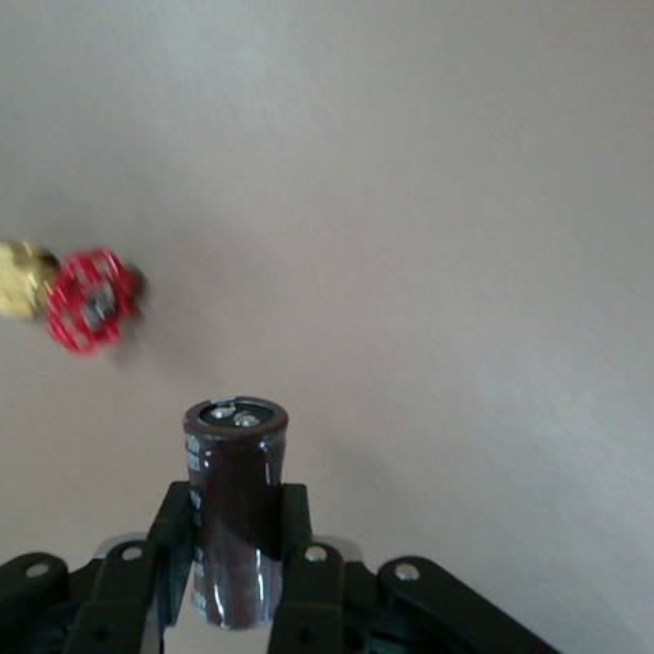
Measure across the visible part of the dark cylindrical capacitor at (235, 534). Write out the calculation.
True span ~ 6.6 cm
Edges: (235, 397), (235, 628)
Span in pixels = 628 - 397 = 231 px
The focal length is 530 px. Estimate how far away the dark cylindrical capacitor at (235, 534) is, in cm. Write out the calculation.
Depth = focal length * true span / span in pixels = 530 * 6.6 / 231 = 15.1 cm
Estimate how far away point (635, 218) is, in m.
0.242
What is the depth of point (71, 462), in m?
0.300
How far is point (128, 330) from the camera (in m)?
0.283
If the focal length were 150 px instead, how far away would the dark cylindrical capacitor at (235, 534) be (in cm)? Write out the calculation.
Depth = focal length * true span / span in pixels = 150 * 6.6 / 231 = 4.3 cm
